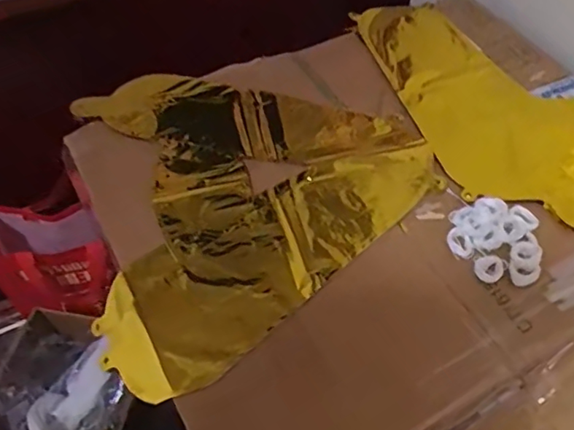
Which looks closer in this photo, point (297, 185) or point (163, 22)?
point (297, 185)

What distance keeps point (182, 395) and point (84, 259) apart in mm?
713

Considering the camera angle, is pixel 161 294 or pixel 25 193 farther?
pixel 25 193

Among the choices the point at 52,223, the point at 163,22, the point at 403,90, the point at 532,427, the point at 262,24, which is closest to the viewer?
the point at 532,427

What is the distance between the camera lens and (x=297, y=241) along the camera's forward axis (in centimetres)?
53.1

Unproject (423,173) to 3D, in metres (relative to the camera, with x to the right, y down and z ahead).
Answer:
(0.142, -0.043, 0.573)

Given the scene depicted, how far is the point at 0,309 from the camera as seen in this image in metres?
1.441

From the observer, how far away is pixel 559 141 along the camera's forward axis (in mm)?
602

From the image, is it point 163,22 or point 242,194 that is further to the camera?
point 163,22

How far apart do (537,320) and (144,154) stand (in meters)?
0.696

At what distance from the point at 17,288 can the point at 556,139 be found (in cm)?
101.4

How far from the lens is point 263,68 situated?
0.716m

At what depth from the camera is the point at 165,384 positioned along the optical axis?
0.467m

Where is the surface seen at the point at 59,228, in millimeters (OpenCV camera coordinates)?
(-458, 27, 1154)

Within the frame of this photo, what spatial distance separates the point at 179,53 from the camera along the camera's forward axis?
983 mm

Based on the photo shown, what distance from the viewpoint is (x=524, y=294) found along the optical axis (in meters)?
0.487

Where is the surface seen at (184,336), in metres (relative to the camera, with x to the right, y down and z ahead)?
(-0.089, 0.106, 0.491)

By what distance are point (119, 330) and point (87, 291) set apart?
70.9 centimetres

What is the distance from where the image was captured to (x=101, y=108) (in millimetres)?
701

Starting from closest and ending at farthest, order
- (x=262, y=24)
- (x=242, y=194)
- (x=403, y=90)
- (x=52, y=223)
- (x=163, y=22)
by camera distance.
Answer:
1. (x=242, y=194)
2. (x=403, y=90)
3. (x=163, y=22)
4. (x=262, y=24)
5. (x=52, y=223)

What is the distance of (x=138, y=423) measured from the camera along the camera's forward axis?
94.6 cm

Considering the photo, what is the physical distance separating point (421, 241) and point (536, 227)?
0.113m

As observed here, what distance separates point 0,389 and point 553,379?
916mm
